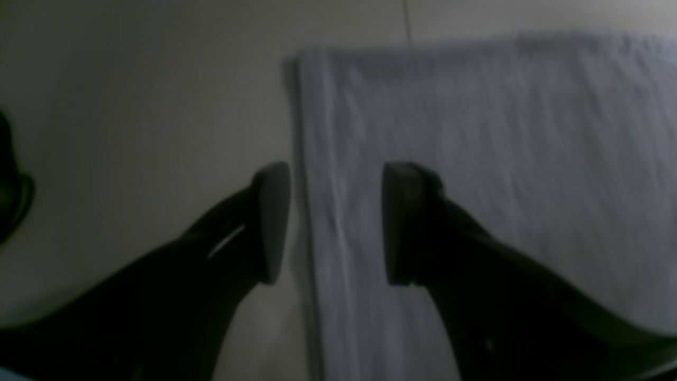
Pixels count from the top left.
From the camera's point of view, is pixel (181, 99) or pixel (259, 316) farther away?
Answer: pixel (181, 99)
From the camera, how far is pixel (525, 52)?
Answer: approx. 8.3 in
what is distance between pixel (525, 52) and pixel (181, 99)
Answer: approx. 10.0 in
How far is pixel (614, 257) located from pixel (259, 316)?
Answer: approx. 8.5 in
